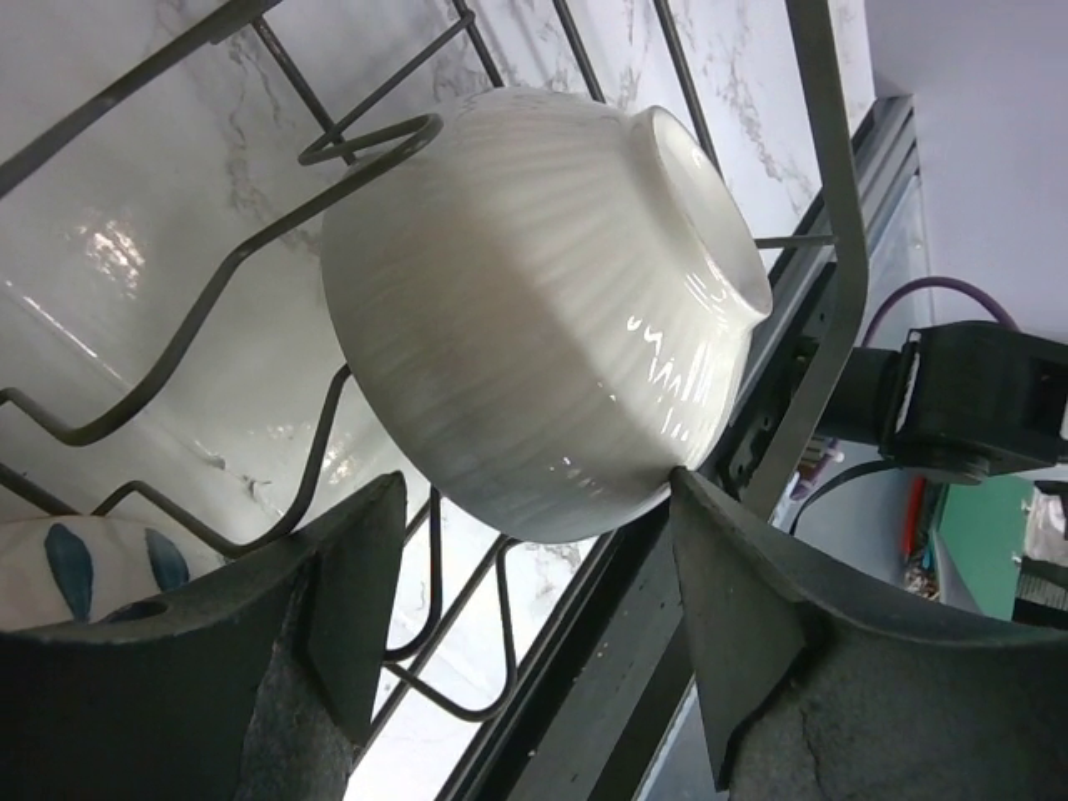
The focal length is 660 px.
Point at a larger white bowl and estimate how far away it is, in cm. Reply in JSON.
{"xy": [551, 292], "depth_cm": 11.9}
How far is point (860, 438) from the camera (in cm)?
40.9
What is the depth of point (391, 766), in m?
0.247
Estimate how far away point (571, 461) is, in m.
0.130
